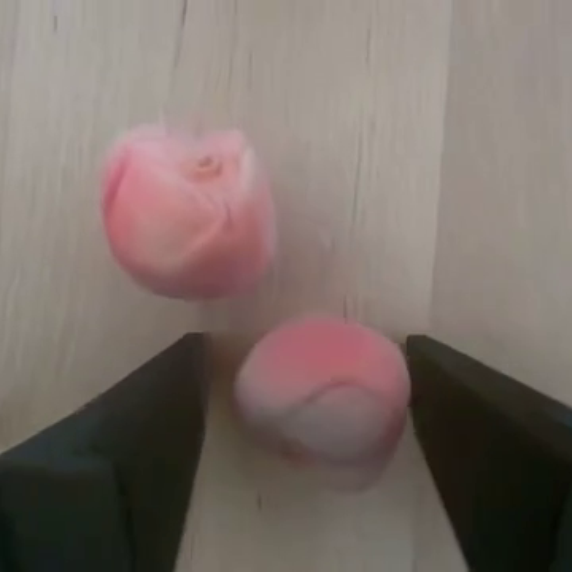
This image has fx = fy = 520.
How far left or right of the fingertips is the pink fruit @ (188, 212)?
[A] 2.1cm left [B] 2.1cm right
[A]
